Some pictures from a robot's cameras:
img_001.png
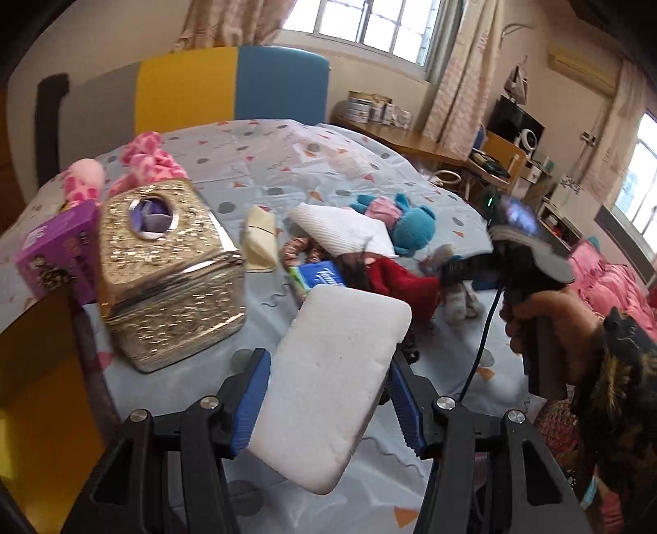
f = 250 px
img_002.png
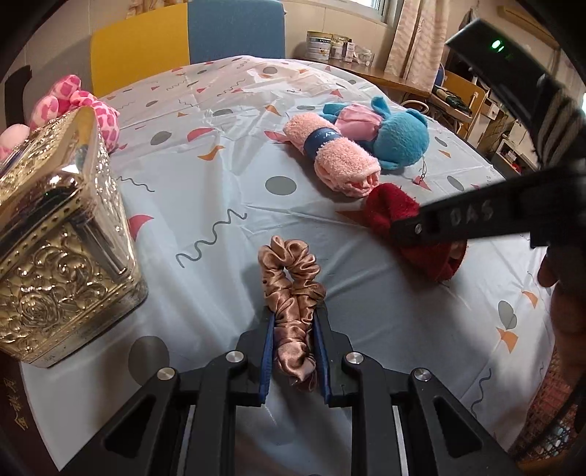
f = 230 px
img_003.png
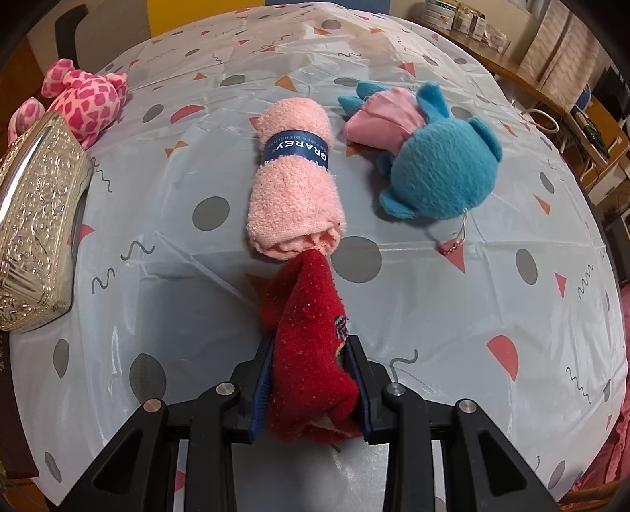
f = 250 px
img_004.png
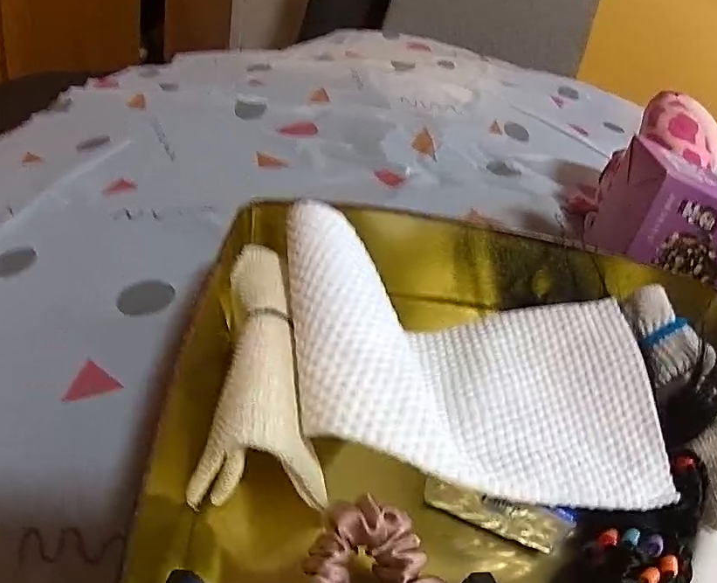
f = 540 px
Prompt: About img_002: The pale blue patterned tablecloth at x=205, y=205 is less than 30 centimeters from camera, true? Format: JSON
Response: {"estimate": true}

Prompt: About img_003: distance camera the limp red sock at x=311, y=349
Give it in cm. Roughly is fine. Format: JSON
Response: {"estimate_cm": 10}

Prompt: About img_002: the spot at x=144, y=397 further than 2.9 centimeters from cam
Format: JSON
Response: {"estimate": true}

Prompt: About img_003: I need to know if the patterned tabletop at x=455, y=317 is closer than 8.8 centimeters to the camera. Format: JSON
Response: {"estimate": false}

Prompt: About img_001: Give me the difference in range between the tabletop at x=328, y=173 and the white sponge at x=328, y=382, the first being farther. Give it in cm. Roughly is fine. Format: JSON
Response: {"estimate_cm": 40}

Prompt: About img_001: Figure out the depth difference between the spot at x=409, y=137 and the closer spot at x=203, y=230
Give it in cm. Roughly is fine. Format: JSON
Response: {"estimate_cm": 91}

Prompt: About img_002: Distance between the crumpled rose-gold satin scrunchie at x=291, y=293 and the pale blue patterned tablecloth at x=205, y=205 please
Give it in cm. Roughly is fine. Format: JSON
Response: {"estimate_cm": 10}

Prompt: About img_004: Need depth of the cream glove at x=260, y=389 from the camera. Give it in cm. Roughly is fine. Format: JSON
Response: {"estimate_cm": 16}

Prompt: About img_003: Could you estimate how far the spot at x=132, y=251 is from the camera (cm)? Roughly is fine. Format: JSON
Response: {"estimate_cm": 14}

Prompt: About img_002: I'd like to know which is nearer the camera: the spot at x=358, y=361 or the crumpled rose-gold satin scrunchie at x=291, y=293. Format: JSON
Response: {"estimate": "spot at x=358, y=361"}

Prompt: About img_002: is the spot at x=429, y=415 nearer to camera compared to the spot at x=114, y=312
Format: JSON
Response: {"estimate": true}

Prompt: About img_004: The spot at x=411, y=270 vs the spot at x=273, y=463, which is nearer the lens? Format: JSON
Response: {"estimate": "spot at x=273, y=463"}

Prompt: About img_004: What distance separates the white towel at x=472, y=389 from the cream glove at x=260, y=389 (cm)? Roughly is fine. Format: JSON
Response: {"estimate_cm": 8}

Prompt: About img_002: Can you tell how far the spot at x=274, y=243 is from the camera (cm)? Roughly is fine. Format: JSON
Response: {"estimate_cm": 12}

